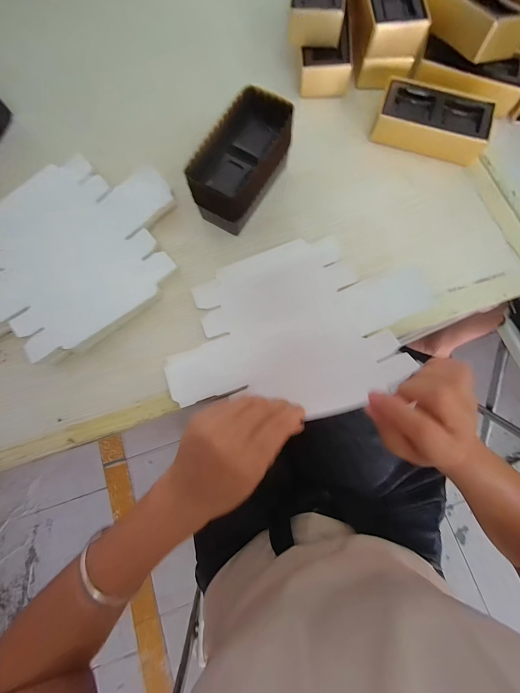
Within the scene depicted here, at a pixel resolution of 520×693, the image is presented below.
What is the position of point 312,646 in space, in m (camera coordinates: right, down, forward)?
(0.036, 0.207, 0.201)

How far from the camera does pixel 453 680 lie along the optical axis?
17.3cm

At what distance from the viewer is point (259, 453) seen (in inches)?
7.58

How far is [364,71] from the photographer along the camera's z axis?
333 mm

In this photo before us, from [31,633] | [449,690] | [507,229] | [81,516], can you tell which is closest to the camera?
[449,690]

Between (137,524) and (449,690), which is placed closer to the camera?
(449,690)

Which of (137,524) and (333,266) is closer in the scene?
(137,524)

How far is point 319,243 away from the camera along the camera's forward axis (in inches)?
11.96

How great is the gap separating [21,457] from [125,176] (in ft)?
1.003

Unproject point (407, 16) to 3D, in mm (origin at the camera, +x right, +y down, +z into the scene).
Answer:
(154, -345, 303)

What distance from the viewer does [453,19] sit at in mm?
307

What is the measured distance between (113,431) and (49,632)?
15.1 centimetres

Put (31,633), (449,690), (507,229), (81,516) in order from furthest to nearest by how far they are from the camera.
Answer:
(81,516)
(507,229)
(31,633)
(449,690)

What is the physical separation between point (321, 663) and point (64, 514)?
102.1cm

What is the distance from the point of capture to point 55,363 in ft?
0.897

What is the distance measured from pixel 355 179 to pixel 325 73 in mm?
125

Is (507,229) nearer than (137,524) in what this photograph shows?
No

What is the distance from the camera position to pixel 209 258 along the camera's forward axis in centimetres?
30.3

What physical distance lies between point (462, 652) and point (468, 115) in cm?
46.8

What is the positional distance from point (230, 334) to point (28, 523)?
113.1 cm

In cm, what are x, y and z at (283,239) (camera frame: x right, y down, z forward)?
(2.4, -11.4, 30.7)

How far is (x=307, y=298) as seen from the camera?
305 mm

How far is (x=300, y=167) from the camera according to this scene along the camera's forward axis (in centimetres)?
32.9
